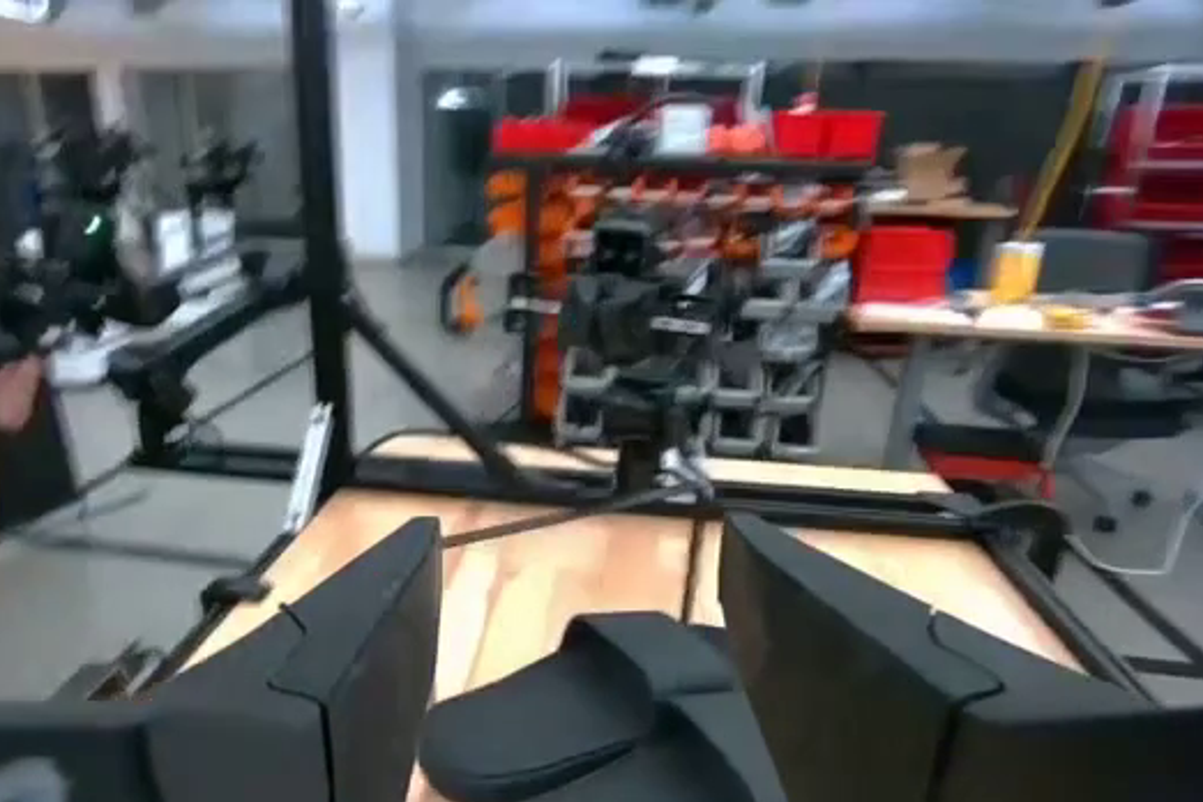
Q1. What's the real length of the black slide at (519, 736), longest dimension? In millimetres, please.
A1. 186 millimeters

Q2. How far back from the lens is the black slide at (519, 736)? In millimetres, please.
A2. 423 millimeters

